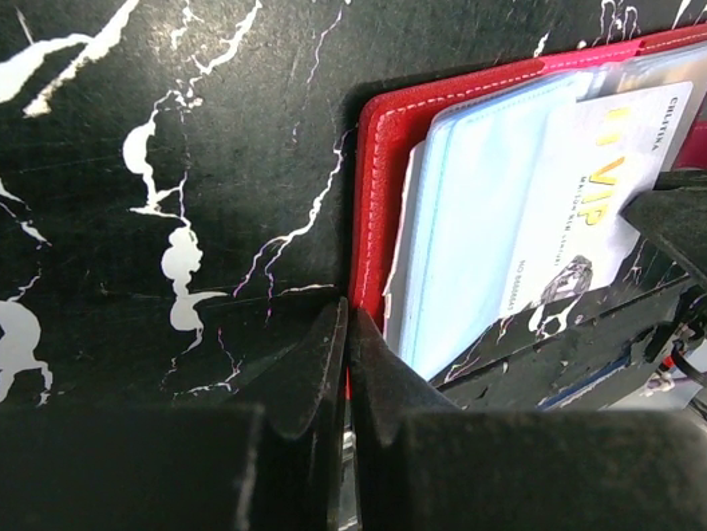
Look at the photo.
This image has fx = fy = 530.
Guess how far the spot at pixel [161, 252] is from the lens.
10.6 cm from the camera.
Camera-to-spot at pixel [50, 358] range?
Roughly 10.6 cm from the viewpoint.
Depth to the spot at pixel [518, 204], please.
Looks like 15.1 cm.
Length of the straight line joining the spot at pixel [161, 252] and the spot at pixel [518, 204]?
It comes to 9.9 cm.
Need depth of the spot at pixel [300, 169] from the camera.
About 11.4 cm.
